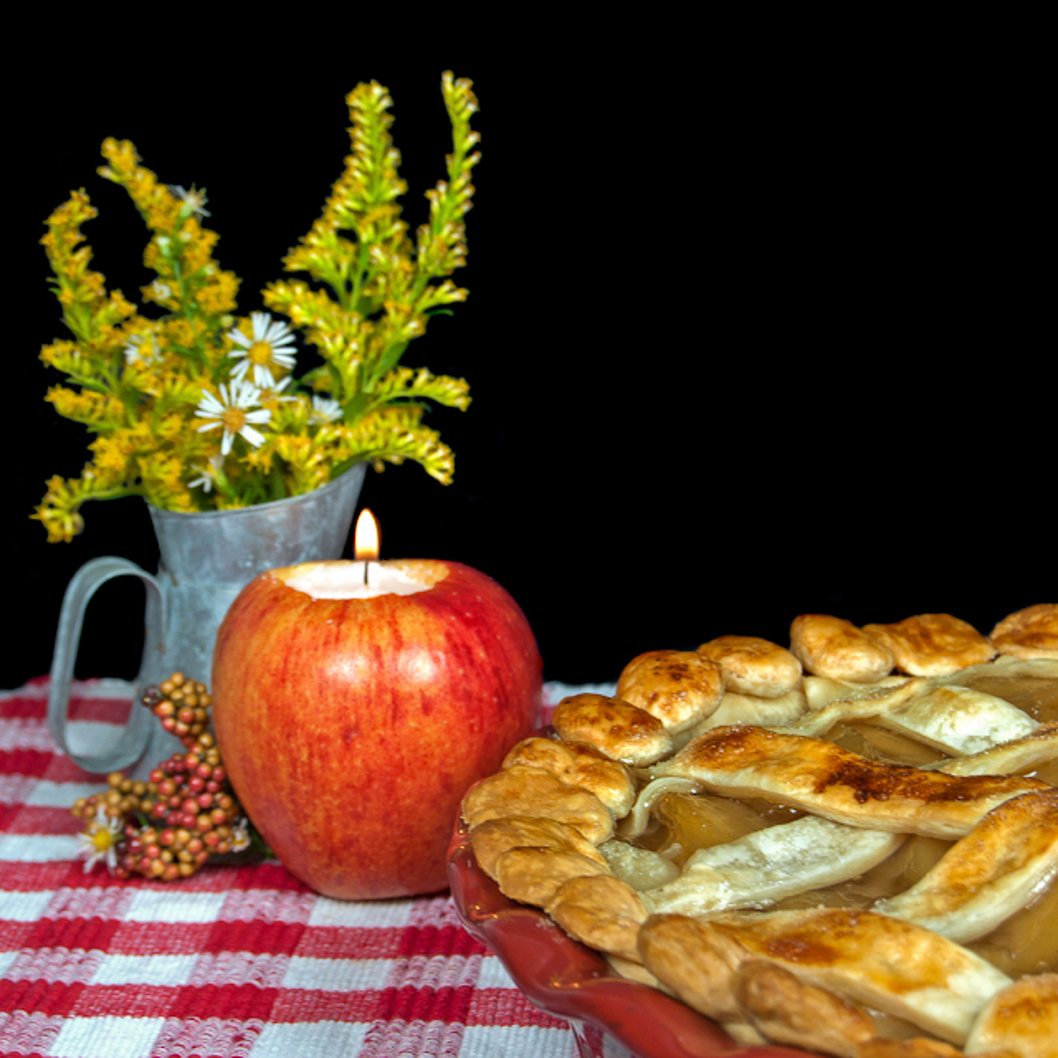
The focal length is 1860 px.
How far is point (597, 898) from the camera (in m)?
0.324
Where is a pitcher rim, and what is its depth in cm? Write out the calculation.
Position in the image: (258, 505)
Endpoints: (151, 516), (364, 471)
Size in the image = sqrt((364 - 151)^2 + (516 - 471)^2) = 218 px
Actual size: about 5.8 cm
Depth = focal length * actual size / size in the image = 1860 * 5.8 / 218 = 49.5 cm
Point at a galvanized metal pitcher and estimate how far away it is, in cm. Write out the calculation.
Position in the image: (194, 599)
Endpoints: (52, 734), (362, 463)
Size in the image = sqrt((362 - 52)^2 + (734 - 463)^2) = 412 px
Actual size: about 11.0 cm
Depth = focal length * actual size / size in the image = 1860 * 11.0 / 412 = 49.7 cm
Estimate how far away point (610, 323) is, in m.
0.628
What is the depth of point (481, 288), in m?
0.617
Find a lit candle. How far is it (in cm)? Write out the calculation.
Position in the image: (369, 711)
Endpoints: (313, 886), (422, 559)
Size in the image = sqrt((422 - 313)^2 + (886 - 559)^2) = 345 px
Actual size: about 8.3 cm
Depth = focal length * actual size / size in the image = 1860 * 8.3 / 345 = 44.7 cm
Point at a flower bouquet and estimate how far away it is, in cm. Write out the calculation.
Position in the image: (238, 371)
Endpoints: (33, 516), (470, 205)
Size in the image = sqrt((470 - 33)^2 + (516 - 205)^2) = 536 px
Actual size: about 14.1 cm
Depth = focal length * actual size / size in the image = 1860 * 14.1 / 536 = 48.9 cm
